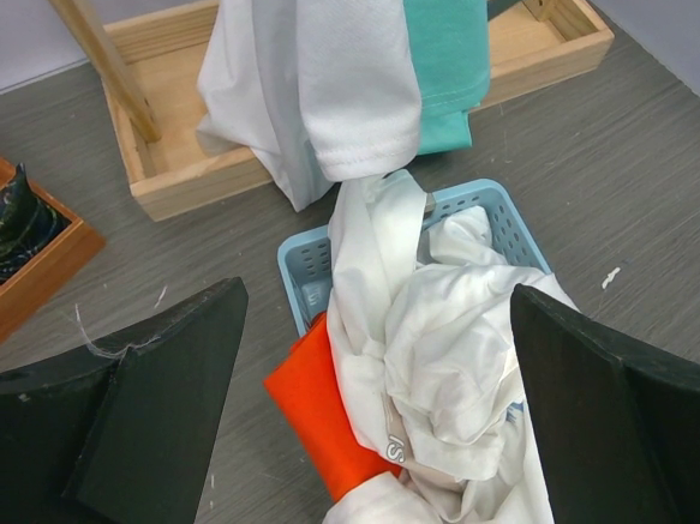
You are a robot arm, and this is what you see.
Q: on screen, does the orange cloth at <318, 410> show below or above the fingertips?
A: The orange cloth at <318, 410> appears below the fingertips in the frame.
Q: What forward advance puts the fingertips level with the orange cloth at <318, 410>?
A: 2.8 cm more.
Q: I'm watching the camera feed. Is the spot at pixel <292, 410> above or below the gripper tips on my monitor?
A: In the camera image, the spot at pixel <292, 410> is below the gripper tips.
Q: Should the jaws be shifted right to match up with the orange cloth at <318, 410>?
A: no
